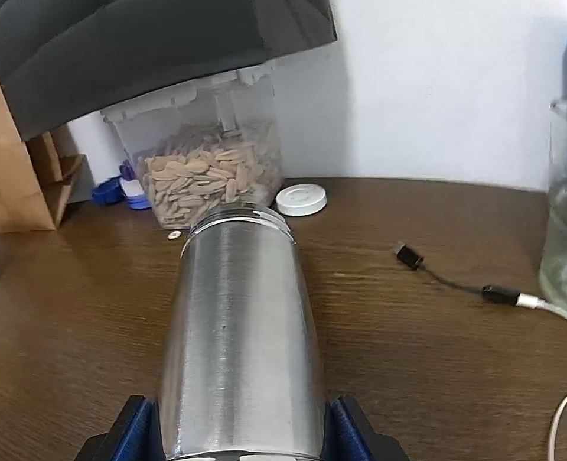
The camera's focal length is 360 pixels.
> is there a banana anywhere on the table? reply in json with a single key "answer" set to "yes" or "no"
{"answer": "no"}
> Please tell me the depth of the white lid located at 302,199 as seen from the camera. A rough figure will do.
290 millimeters
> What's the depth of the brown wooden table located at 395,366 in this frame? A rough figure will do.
155 millimeters
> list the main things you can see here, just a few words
metal container, tub of seeds, white lid, cable, brown paper bag, glass container
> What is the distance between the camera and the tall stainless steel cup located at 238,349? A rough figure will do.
96 millimeters
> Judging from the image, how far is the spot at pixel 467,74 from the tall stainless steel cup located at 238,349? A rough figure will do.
282 millimeters
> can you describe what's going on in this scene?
a shiny metal container sits between the gripper's fingers over a dark brown wooden table. behind it there's a clear plastic tub of pale seeds, with a round white cap beside it and a brown paper bag off to the left. a cable and part of a glass container are on the right, against a white wall.
